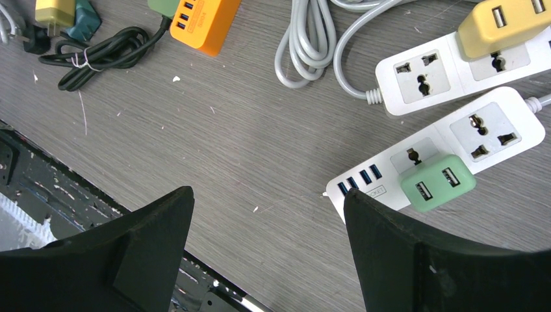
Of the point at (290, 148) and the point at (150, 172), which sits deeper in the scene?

the point at (150, 172)

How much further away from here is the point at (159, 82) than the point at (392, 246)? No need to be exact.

26 cm

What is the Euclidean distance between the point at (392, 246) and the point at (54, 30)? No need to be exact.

45 cm

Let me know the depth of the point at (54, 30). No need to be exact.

35 cm

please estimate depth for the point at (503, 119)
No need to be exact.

20 cm

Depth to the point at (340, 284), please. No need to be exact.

28 cm

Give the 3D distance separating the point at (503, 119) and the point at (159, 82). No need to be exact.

35 cm

